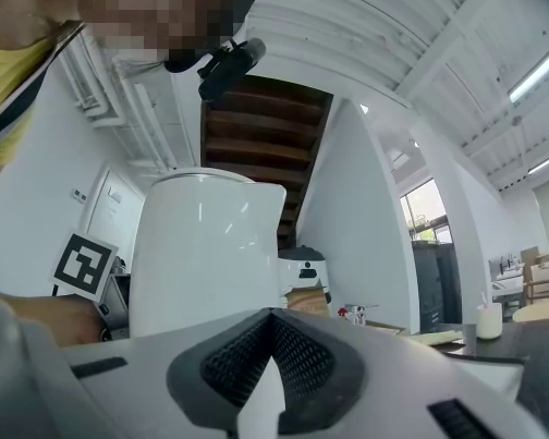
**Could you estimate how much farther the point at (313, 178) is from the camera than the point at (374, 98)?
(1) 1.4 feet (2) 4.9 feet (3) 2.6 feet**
3

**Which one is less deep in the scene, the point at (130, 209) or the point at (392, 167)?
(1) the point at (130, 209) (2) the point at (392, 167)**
1

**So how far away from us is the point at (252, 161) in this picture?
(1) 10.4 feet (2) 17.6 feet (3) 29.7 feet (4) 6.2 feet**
4

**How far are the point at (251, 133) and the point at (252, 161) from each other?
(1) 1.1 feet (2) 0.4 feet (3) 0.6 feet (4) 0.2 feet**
1

